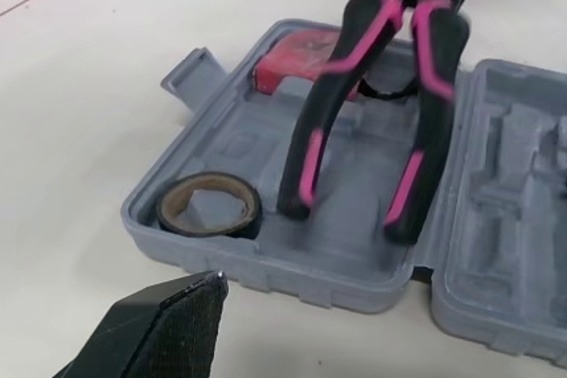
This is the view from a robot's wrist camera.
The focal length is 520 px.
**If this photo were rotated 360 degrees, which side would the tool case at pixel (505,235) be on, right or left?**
Right

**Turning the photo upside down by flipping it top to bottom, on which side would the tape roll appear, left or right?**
Left

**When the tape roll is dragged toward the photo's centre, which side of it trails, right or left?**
Left

